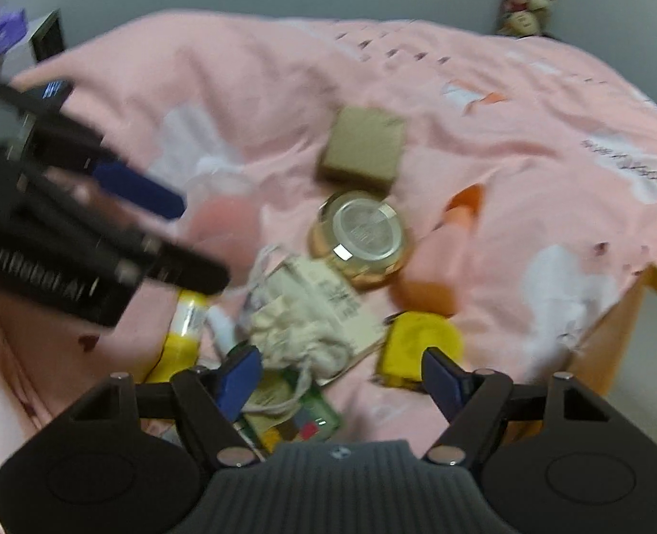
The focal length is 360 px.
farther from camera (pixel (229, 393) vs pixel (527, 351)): Pixel (527, 351).
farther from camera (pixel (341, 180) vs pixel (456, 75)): Pixel (456, 75).
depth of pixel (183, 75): 0.233m.
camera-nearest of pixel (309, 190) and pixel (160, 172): Pixel (160, 172).
